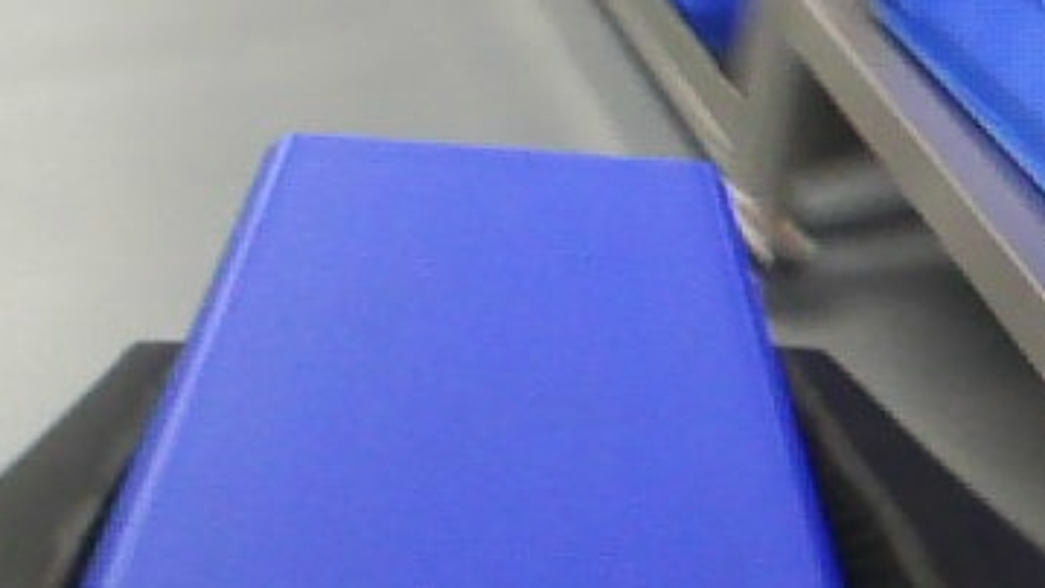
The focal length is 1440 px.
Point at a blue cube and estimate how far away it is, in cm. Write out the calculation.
Location: (467, 554)
Opposite edges: (126, 487), (813, 487)
Span in the image = 813 − 126 = 687 px
Real span ≈ 4.6 cm
Depth = focal length × real span / span in the image = 1440 × 4.6 / 687 = 9.6 cm
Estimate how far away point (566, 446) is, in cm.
10.0
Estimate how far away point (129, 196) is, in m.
1.59
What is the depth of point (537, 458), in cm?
9.9
